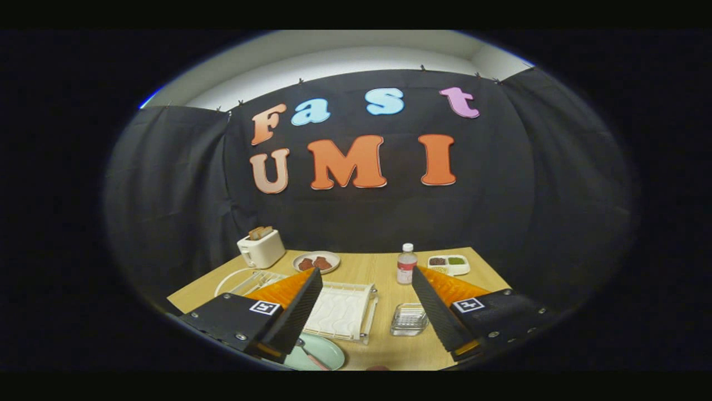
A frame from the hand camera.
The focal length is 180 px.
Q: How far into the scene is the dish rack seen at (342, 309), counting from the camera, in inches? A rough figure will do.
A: 17
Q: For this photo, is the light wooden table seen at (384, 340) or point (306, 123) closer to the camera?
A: light wooden table seen at (384, 340)
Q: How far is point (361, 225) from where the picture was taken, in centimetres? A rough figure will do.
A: 81
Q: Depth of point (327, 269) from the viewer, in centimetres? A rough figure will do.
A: 63
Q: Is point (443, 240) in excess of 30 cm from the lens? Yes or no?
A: Yes.
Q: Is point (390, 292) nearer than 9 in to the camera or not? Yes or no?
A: No.
